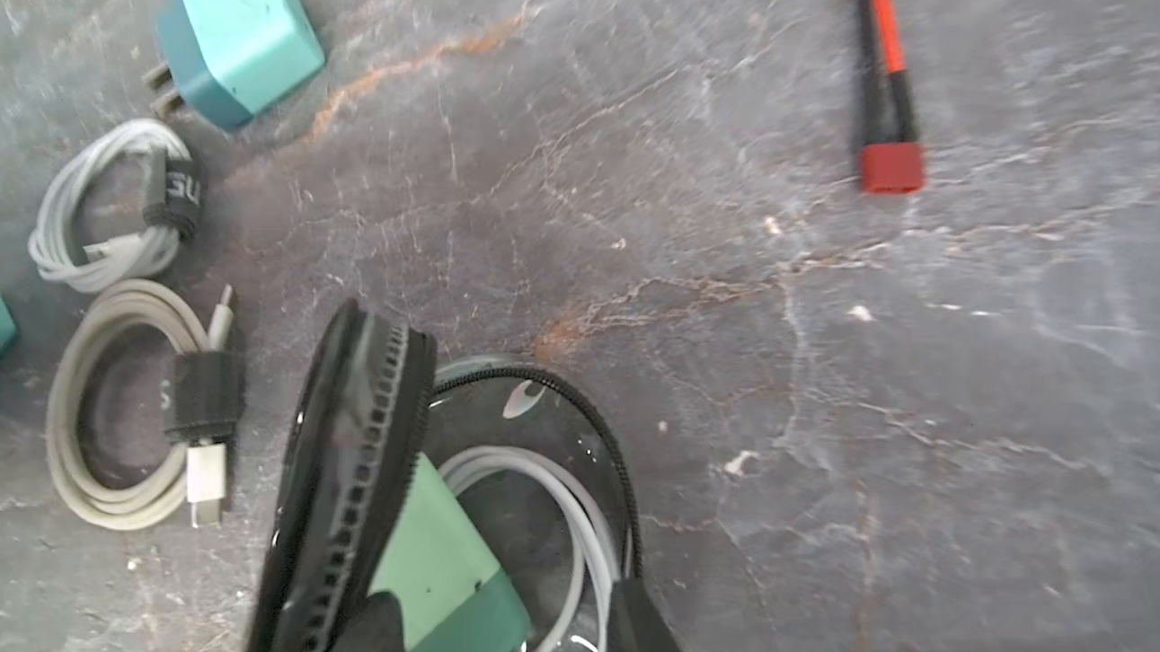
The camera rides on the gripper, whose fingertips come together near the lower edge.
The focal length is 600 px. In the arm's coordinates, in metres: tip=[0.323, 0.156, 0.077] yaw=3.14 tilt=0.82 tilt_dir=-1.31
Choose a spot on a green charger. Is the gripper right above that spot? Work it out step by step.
Green charger: at (442, 545)
Where the gripper would land: (567, 589)
Gap right in the picture: about -0.023 m
Gap up in the picture: about 0.011 m
Picture right, in the arm's axes = (cos(yaw), sin(yaw)) = (cos(3.14), sin(3.14)) = (-1.000, 0.002)
Picture up, in the arm's axes = (-sin(yaw), cos(yaw)) = (-0.002, -1.000)
Move = gap right * picture right + gap up * picture up = -0.023 * (-1.000, 0.002) + 0.011 * (-0.002, -1.000) = (0.023, -0.011) m
Target = tip + move = (0.323, 0.156) + (0.023, -0.011) = (0.346, 0.145) m
Length of the move = sqrt(0.023^2 + (-0.011)^2) = 0.025 m
Lined up (within 0.02 m)? 0.025 >= 0.02, so no
